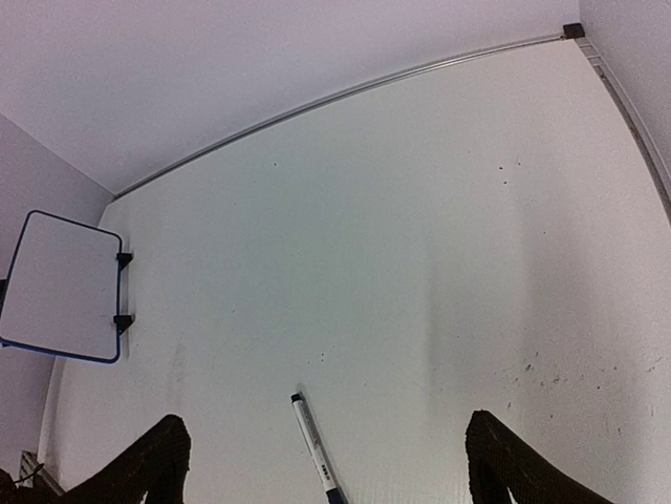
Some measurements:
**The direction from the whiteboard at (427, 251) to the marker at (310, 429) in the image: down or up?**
down

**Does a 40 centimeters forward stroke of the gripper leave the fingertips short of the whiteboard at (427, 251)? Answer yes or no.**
no

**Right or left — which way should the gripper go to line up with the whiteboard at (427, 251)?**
right

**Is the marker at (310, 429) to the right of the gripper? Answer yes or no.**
no

